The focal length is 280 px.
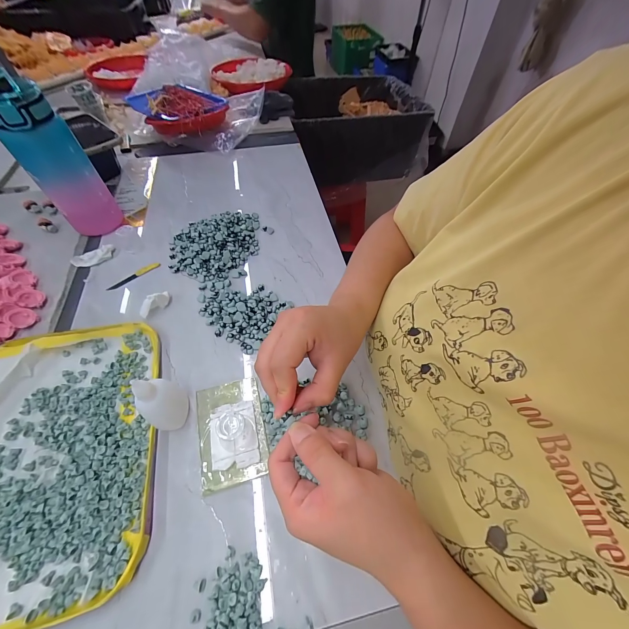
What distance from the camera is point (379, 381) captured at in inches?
10.44

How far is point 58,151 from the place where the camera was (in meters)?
0.386

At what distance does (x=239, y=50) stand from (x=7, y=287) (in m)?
1.306

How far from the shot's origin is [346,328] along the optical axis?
0.760 feet

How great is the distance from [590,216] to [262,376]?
22.6 cm

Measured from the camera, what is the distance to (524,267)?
0.177 meters

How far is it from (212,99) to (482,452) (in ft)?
2.926

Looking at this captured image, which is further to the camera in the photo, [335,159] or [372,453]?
[335,159]

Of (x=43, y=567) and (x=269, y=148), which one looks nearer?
(x=43, y=567)

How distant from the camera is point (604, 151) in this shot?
157 mm

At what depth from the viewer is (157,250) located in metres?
0.466

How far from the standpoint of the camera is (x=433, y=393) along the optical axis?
8.58 inches

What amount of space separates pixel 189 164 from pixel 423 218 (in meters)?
0.575

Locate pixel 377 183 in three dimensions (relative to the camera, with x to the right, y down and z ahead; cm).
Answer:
(25.8, -53.4, 113.7)

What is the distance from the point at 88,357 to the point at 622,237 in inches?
19.40

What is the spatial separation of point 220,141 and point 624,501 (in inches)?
31.62

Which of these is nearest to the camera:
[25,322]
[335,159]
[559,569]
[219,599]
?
[559,569]

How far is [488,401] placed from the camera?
18.6 centimetres

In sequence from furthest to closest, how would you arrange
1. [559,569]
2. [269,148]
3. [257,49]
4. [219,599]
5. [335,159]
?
1. [257,49]
2. [335,159]
3. [269,148]
4. [219,599]
5. [559,569]

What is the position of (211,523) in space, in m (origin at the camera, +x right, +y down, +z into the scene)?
(-0.097, 0.196, 0.262)

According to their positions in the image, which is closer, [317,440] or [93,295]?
[317,440]

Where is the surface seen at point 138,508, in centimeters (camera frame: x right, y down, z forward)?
(-16.4, 18.1, 26.0)

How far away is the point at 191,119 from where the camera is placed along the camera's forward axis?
2.049ft
